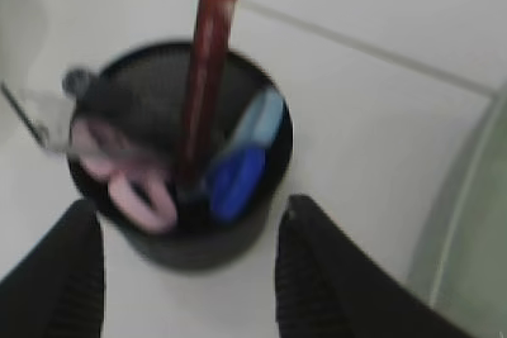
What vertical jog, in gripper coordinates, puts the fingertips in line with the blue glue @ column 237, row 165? down 1.4 inches
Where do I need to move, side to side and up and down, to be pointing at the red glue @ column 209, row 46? right 0.3 inches, up 0.2 inches
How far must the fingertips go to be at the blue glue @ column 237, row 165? 3.4 inches
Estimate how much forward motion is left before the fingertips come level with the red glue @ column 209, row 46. 3.2 inches
